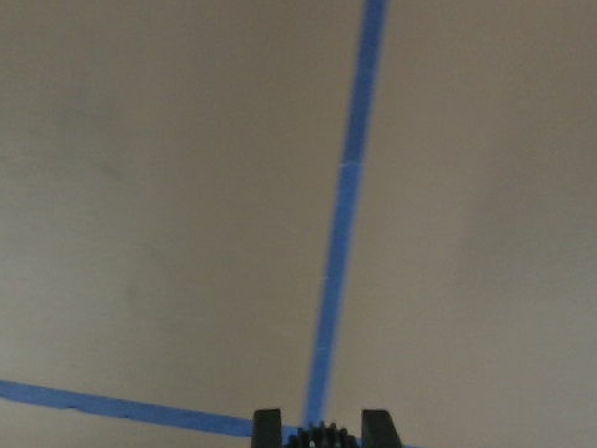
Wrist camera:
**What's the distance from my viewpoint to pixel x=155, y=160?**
262 millimetres

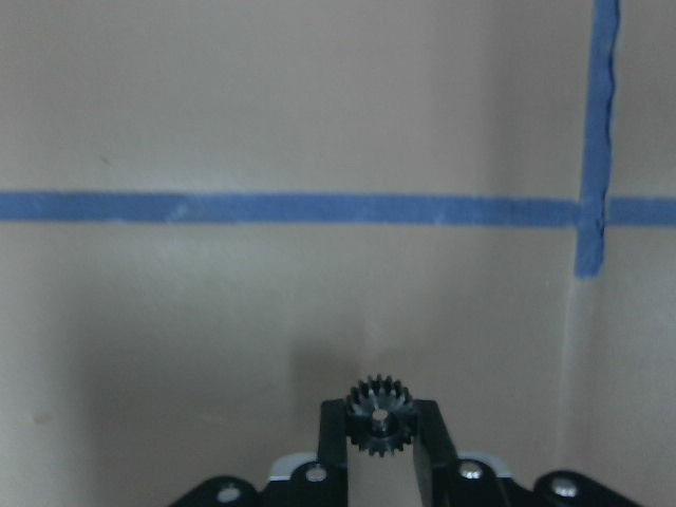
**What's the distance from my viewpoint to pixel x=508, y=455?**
187 millimetres

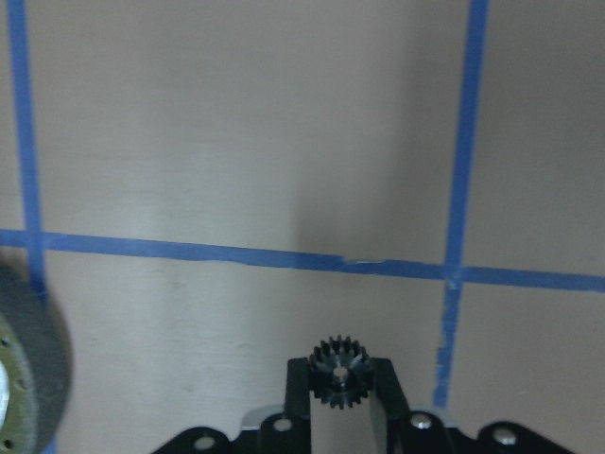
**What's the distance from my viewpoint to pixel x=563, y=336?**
265 millimetres

